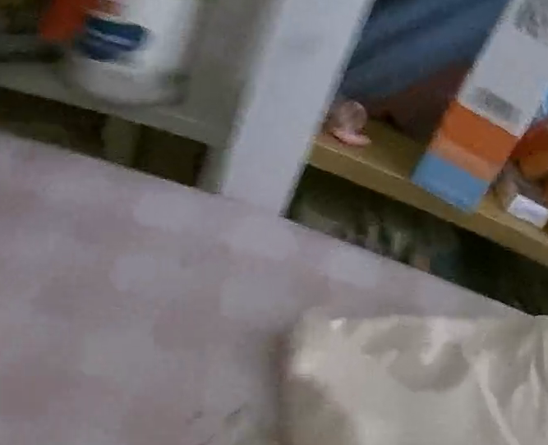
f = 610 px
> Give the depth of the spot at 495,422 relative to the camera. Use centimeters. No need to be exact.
In camera coordinates, the spot at 495,422 has a depth of 24 centimeters.
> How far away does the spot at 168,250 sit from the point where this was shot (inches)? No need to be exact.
Measured from the camera, the spot at 168,250 is 10 inches away.
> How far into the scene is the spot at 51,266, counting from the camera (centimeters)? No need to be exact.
Looking through the camera, the spot at 51,266 is about 24 centimeters away.
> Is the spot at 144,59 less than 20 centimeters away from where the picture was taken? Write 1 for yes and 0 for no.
0
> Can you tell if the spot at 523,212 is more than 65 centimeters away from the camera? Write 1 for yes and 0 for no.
0
